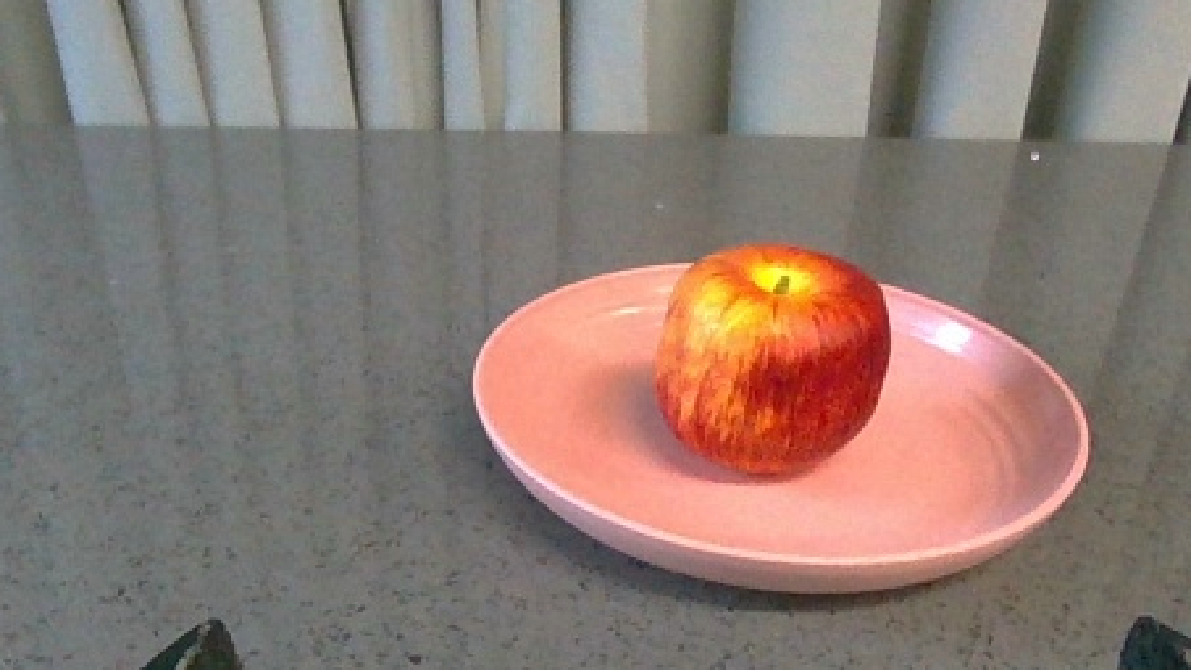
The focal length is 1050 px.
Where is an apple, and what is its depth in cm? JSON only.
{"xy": [774, 332], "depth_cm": 29.4}
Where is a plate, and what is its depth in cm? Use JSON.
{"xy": [968, 453], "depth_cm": 34.4}
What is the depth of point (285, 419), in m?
0.372
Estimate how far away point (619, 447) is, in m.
0.346
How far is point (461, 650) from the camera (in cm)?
26.7
